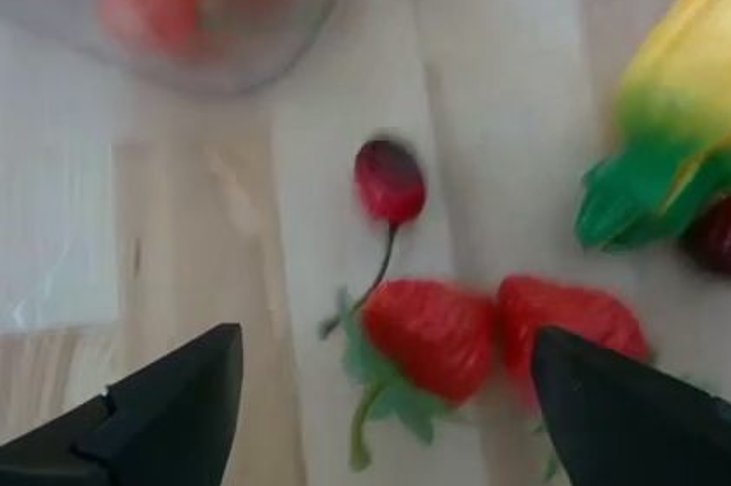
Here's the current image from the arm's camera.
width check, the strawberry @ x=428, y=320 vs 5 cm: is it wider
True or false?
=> false
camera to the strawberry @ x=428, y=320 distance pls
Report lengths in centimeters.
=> ~12.1 cm
